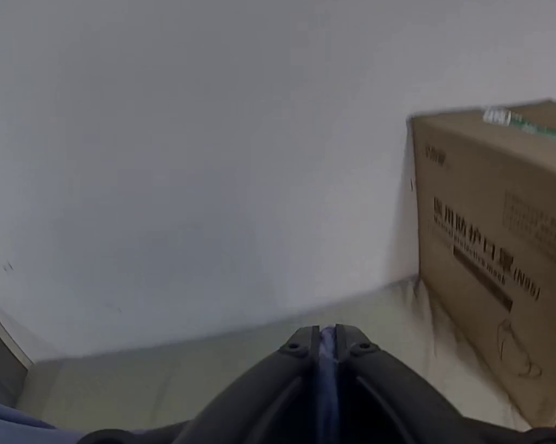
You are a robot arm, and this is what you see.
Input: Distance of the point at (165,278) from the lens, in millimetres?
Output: 787mm
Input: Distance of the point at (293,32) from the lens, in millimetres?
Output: 563mm
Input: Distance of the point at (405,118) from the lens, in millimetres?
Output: 661mm
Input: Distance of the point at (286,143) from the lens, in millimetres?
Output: 672mm
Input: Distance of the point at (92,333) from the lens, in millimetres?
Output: 853mm
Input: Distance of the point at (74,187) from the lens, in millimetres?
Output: 659mm
